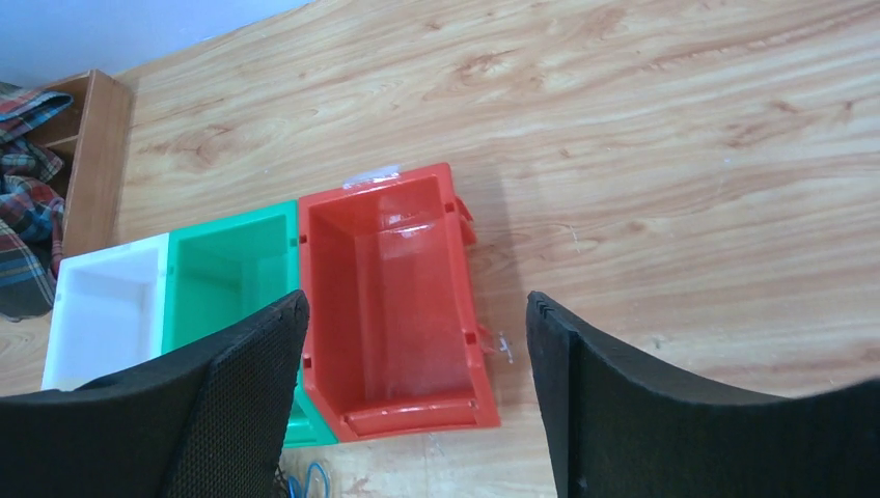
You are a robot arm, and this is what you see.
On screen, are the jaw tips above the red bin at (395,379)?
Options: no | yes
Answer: yes
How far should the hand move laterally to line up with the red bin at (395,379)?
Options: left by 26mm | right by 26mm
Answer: left by 26mm
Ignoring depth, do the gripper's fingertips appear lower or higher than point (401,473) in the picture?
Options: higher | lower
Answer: higher
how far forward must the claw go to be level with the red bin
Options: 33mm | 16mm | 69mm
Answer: 69mm
